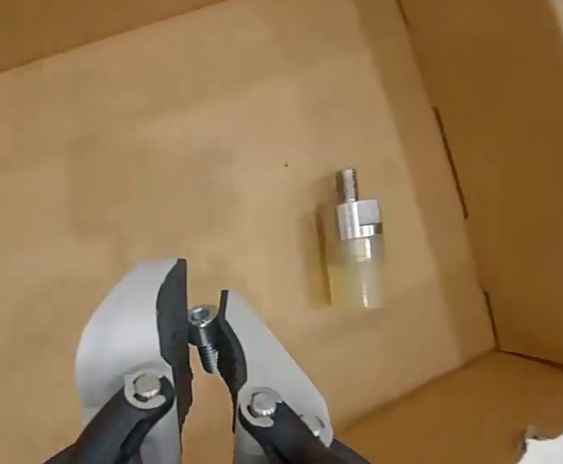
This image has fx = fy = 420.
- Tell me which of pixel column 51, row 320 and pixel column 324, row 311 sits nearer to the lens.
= pixel column 51, row 320
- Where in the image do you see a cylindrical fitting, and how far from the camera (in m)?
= column 354, row 253, 0.184 m
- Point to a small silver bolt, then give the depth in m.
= column 204, row 337, 0.122 m
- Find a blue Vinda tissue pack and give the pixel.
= No blue Vinda tissue pack visible
